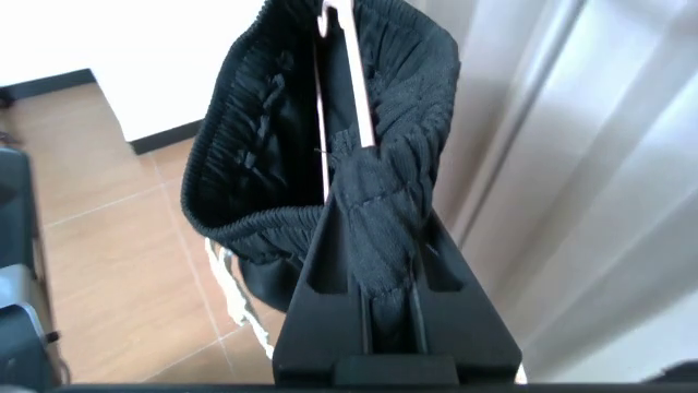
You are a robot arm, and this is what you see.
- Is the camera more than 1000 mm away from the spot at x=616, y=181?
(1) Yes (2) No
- (2)
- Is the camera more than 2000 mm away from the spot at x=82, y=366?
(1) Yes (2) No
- (2)
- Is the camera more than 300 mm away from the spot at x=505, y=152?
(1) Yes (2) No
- (1)
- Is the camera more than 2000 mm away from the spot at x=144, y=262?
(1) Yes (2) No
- (2)
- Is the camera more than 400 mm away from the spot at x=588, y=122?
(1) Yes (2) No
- (1)
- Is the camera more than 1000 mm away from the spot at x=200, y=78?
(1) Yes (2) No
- (1)
